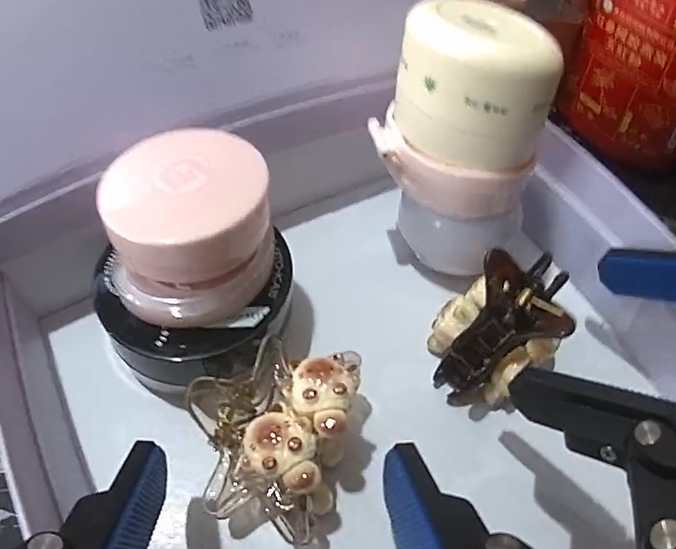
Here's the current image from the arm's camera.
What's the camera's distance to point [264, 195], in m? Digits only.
0.131
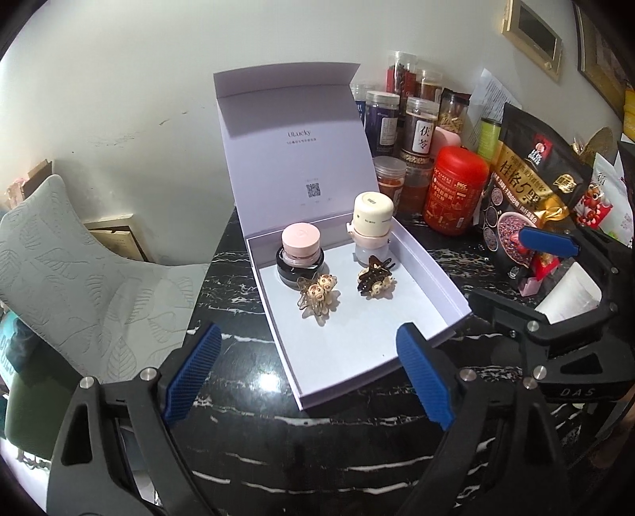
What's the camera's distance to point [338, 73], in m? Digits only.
0.308
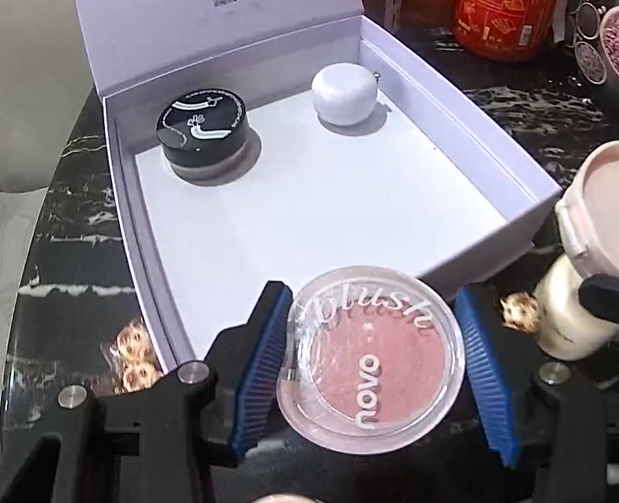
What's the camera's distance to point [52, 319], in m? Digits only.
0.243
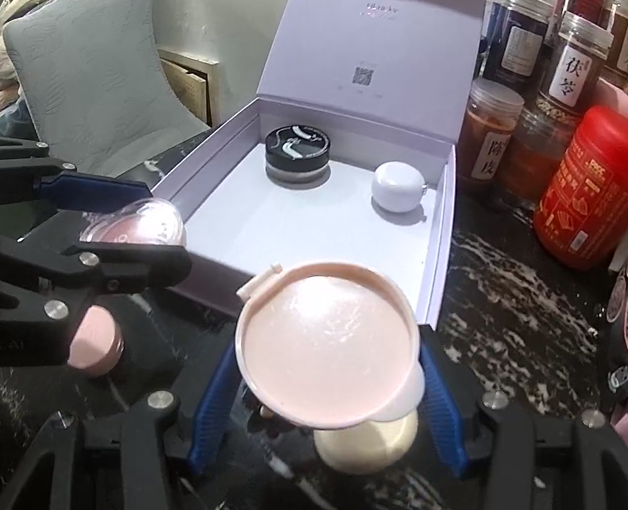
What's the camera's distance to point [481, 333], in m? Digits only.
0.251
